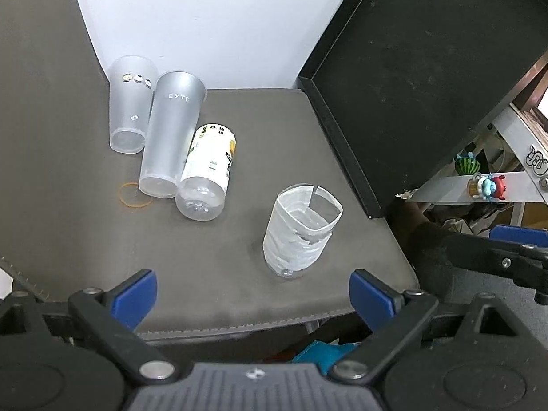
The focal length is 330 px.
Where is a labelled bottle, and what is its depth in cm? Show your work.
Location: (207, 171)
Edges: (185, 166), (229, 177)
Span in the image = sqrt((229 - 185)^2 + (177 - 166)^2) = 45 px
Physical span ≈ 5.7 cm
Distance = focal length * physical span / span in the image = 330 * 5.7 / 45 = 41.8 cm
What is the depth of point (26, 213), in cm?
22.3
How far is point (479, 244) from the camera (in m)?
0.137
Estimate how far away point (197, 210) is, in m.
0.401
